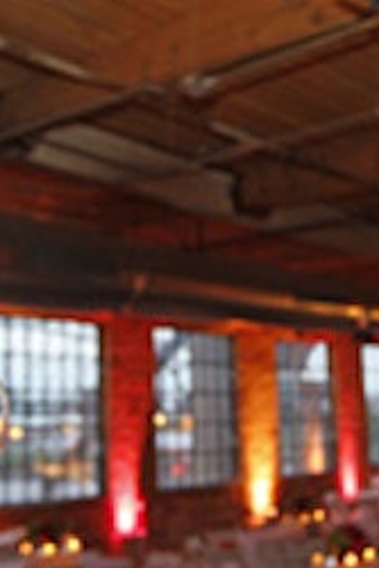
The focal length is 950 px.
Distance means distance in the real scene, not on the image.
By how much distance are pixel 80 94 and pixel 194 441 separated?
7865mm

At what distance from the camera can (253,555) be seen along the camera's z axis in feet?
26.3

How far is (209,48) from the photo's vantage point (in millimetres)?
4404

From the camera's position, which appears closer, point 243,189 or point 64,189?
point 243,189

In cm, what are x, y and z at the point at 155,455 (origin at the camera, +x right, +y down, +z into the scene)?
(-40, 207, 1162)

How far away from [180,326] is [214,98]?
6.73 m

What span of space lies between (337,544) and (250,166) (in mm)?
3158

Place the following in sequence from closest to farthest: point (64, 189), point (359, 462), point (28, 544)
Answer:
point (28, 544) < point (64, 189) < point (359, 462)

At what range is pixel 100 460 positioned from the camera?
1120cm

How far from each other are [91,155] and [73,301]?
1.41m

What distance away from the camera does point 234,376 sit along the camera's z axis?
42.6ft

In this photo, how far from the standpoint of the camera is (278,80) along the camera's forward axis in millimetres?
5363

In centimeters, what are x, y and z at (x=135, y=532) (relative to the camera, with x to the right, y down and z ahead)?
(-62, 289, 1118)

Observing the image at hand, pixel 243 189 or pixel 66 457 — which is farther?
pixel 66 457

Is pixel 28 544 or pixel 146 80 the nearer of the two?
pixel 146 80

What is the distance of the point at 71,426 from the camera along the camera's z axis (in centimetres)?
1115

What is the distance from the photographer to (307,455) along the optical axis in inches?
541

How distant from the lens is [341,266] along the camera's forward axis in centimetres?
1274

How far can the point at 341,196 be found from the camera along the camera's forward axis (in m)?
7.34

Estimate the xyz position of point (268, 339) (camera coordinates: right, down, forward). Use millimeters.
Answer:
(1117, 779, 13283)

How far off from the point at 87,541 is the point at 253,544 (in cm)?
305

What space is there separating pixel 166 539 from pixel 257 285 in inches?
181

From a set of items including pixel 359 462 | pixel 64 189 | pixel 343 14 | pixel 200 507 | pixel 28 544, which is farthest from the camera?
pixel 359 462
